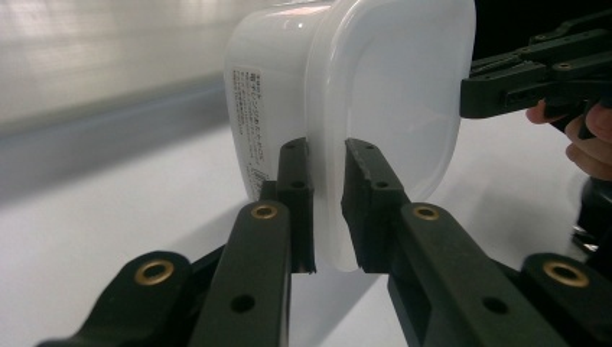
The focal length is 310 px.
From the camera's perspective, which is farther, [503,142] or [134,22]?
[503,142]

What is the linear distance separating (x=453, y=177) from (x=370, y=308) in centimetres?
16.7

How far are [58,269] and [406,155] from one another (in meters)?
0.184

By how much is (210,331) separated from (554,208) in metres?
0.389

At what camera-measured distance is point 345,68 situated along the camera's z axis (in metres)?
0.103

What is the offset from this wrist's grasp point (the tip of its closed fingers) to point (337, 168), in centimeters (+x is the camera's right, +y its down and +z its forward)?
(0.1, -0.4, 0.2)

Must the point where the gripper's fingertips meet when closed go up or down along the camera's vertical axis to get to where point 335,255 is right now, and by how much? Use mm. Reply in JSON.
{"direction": "down", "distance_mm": 31}

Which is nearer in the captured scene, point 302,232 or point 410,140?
point 302,232

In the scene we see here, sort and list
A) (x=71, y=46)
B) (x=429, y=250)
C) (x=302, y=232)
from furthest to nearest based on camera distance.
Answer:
(x=71, y=46), (x=302, y=232), (x=429, y=250)

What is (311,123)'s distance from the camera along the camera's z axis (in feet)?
0.359

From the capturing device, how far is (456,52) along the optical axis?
163mm

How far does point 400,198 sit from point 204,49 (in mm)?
242

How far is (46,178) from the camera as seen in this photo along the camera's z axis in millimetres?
173

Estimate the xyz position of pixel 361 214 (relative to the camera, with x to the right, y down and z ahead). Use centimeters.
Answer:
(1.5, 1.1, 8.6)

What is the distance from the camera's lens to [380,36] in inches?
4.65

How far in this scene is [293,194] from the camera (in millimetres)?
81

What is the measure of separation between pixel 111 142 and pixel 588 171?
323 millimetres

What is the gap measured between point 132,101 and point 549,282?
9.49 inches

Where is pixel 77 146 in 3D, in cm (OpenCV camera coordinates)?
(-14.0, -1.7, 19.0)

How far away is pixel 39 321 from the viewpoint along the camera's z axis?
135 mm

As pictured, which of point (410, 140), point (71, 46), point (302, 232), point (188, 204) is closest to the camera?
point (302, 232)

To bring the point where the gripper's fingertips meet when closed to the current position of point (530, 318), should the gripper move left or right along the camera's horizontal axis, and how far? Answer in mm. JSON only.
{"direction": "right", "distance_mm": 23}

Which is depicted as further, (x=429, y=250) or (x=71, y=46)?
(x=71, y=46)

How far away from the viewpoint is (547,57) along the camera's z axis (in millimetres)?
186

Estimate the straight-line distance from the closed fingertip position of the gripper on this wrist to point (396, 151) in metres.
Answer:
0.068

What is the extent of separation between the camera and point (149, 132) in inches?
8.43

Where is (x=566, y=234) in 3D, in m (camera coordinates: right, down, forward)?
(0.253, 0.059, 0.302)
